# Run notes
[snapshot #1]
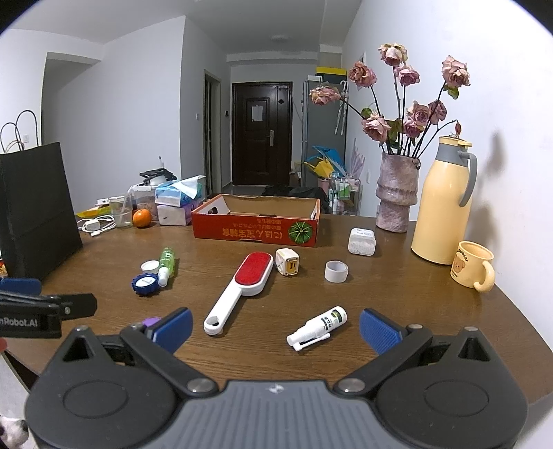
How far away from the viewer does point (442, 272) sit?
About 20.1 inches from the camera.
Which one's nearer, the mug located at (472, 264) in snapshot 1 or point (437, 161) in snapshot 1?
The mug located at (472, 264) in snapshot 1.
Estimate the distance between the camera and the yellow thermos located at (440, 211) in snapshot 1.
19.9 inches.
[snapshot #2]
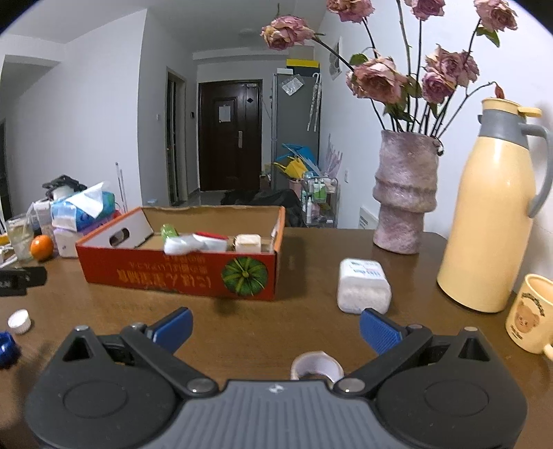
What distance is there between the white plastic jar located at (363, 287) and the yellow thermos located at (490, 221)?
About 7.9 inches apart.
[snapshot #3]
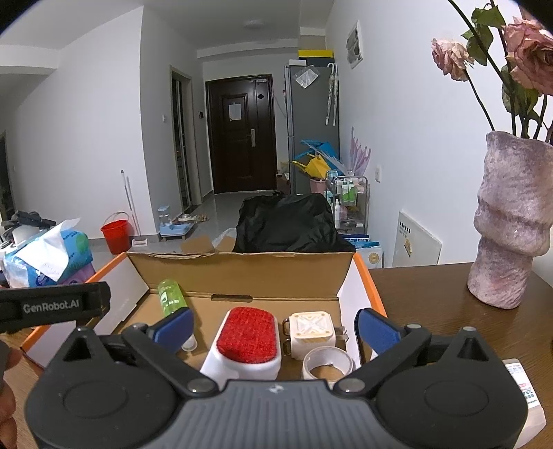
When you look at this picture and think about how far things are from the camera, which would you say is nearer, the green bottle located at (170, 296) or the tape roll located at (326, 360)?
That's the tape roll.
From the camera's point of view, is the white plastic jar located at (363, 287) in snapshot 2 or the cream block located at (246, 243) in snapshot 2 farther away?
The more distant is the cream block.
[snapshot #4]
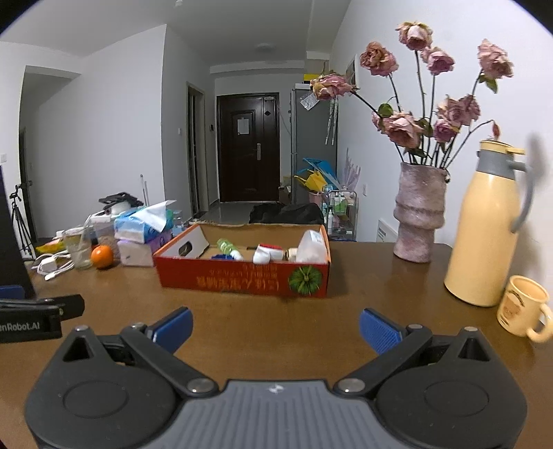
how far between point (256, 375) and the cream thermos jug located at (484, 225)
About 17.3 inches.
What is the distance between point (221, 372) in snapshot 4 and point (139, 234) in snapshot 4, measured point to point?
Straight line: 15.3 inches.
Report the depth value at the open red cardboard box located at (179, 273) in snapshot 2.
12.4 inches from the camera.
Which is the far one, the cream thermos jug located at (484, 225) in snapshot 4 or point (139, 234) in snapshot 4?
Point (139, 234) in snapshot 4 sits farther back.
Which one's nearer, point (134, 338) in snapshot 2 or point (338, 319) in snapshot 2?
It looks like point (134, 338) in snapshot 2 is nearer.
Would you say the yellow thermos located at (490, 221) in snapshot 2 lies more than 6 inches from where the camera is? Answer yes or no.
Yes.
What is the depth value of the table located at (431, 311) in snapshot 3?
Close to 11.2 inches.
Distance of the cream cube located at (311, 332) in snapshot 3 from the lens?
9.0 inches from the camera.
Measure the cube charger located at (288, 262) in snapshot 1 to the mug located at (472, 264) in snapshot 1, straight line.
It's about 15.5 inches.
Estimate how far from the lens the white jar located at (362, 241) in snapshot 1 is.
Approximately 22.8 inches.
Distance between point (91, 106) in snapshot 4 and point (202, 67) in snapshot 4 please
They're about 79.1 inches apart.
